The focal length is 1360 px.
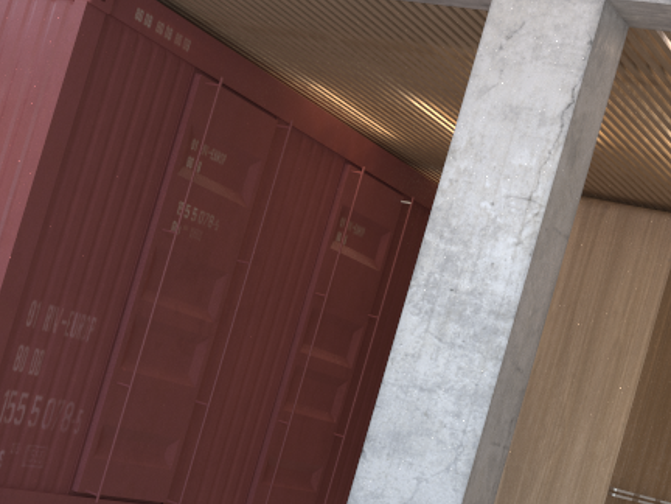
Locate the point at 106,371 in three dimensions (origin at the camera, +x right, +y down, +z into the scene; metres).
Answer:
(-1.37, 0.72, 8.18)

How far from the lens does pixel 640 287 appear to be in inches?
376

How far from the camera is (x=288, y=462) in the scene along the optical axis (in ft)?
32.8

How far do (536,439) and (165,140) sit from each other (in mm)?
3461

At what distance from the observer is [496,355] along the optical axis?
5.70 m

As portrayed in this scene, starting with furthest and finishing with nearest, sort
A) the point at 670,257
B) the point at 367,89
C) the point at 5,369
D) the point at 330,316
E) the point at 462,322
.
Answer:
1. the point at 330,316
2. the point at 670,257
3. the point at 367,89
4. the point at 5,369
5. the point at 462,322

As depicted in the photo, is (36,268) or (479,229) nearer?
(479,229)

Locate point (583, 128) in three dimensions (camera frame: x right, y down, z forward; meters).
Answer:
(1.07, -0.53, 5.91)

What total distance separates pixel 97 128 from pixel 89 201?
1.35ft

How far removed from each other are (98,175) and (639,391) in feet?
13.5

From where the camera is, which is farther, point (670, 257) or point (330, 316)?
point (330, 316)

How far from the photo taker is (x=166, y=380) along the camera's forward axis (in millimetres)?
8600

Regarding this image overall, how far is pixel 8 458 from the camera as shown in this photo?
7606mm

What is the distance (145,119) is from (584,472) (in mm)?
3911

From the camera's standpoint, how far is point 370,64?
819 cm

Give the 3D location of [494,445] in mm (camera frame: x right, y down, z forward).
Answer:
(684, 831, 5784)

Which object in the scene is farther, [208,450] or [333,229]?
[333,229]

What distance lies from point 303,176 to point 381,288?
155 centimetres

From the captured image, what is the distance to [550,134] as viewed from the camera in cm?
581

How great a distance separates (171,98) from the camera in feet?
27.0

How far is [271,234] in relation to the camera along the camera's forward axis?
9333mm

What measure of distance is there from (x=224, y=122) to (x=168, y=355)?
1.50 m

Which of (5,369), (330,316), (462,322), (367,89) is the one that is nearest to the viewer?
(462,322)
